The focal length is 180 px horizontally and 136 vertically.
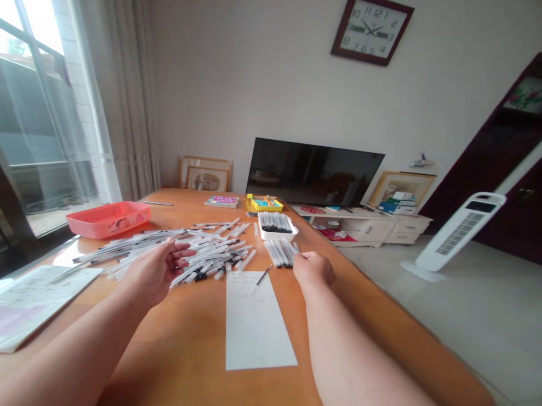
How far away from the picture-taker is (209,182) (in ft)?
5.652

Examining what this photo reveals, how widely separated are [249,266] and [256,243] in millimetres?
133

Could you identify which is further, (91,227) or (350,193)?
(350,193)

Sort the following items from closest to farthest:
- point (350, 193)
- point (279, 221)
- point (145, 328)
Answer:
point (145, 328) → point (279, 221) → point (350, 193)

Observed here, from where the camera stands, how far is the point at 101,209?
21.45 inches

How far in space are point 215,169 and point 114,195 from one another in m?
0.901

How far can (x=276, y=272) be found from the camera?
0.458m

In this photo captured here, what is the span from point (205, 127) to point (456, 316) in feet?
11.327

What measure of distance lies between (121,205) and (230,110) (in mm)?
1461

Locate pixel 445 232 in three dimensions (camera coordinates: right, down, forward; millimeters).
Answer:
(1571, 363, 1860)

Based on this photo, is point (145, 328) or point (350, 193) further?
point (350, 193)

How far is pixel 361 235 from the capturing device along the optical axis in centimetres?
216.9

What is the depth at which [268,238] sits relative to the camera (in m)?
0.605

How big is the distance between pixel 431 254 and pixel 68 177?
3.069m

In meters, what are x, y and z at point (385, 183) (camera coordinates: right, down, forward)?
(1.436, -0.312, 2.524)

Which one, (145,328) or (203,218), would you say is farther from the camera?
(203,218)

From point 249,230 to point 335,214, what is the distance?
1524 millimetres

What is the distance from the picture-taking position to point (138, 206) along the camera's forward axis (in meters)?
0.632

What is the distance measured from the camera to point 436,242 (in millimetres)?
1921

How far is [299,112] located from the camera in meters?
1.686

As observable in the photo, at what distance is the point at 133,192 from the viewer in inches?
42.65

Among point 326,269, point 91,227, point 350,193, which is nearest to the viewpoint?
point 326,269

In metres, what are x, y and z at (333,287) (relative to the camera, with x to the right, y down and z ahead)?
(0.143, 0.262, 0.432)
